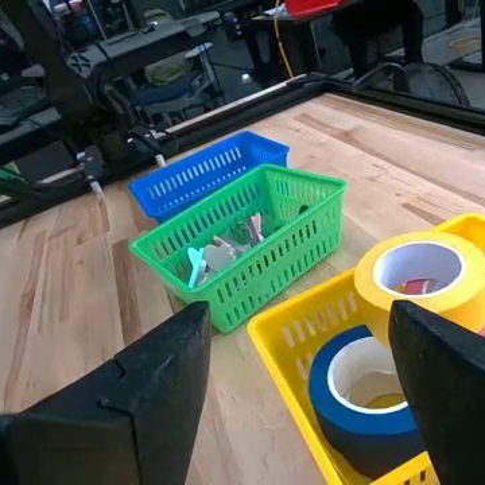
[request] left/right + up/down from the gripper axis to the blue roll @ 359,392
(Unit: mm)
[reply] 34mm right, 85mm down
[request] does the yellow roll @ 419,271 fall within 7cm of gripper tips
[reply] nope
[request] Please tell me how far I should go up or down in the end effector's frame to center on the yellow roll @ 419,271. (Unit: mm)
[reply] 38mm down
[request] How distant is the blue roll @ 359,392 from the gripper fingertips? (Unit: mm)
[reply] 118mm
